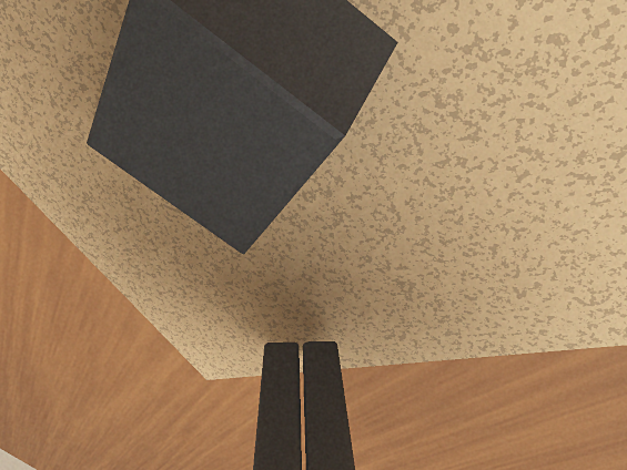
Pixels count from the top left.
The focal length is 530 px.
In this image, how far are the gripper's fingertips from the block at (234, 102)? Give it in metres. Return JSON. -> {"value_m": 0.072}
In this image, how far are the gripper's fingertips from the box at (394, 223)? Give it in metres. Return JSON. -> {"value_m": 0.042}
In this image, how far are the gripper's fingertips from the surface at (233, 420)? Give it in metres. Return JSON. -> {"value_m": 0.251}
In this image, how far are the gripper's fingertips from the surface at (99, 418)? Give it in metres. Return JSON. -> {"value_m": 0.380}
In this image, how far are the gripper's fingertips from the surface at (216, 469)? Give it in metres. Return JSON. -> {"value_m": 0.344}
